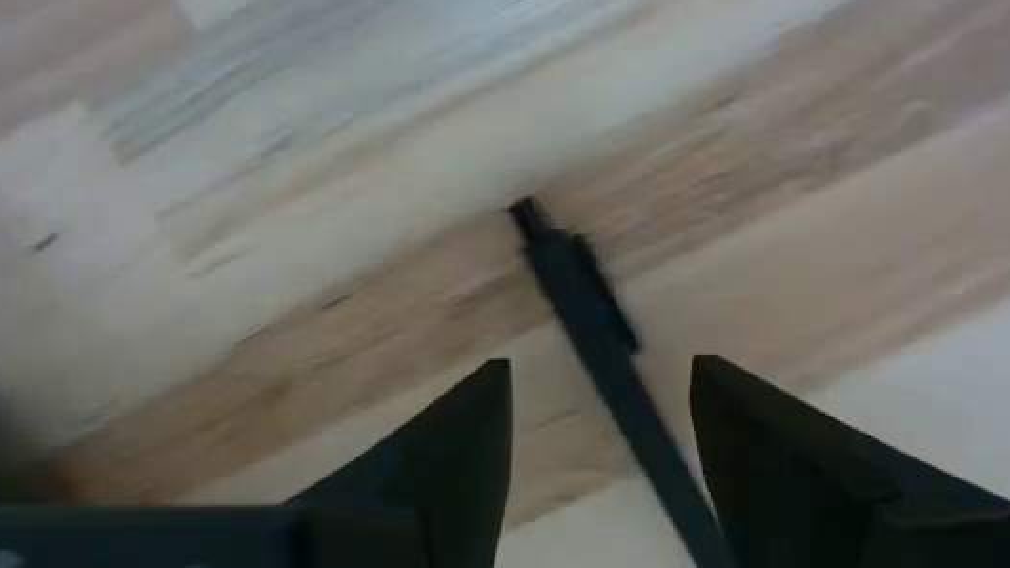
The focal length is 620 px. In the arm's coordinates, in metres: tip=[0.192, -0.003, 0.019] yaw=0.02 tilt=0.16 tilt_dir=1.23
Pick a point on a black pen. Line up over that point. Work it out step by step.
Black pen: at (582, 309)
Spot straight below the gripper: (580, 335)
Offset right in the picture ≈ 0.000 m
Offset up in the picture ≈ 0.006 m
Picture right, in the arm's axes = (cos(yaw), sin(yaw)) = (cos(0.02), sin(0.02)) = (1.000, 0.020)
Picture up, in the arm's axes = (-sin(yaw), cos(yaw)) = (-0.020, 1.000)
Move = offset right × picture right + offset up × picture up = 0.000 × (1.000, 0.020) + 0.006 × (-0.020, 1.000) = (0.000, 0.006) m
New position = tip + move = (0.192, -0.003) + (0.000, 0.006) = (0.192, 0.003) m
Length of the move = √(0.000² + 0.006²) = 0.006 m
Lined up before moving (within 0.02 m)? 0.006 < 0.02, so yes
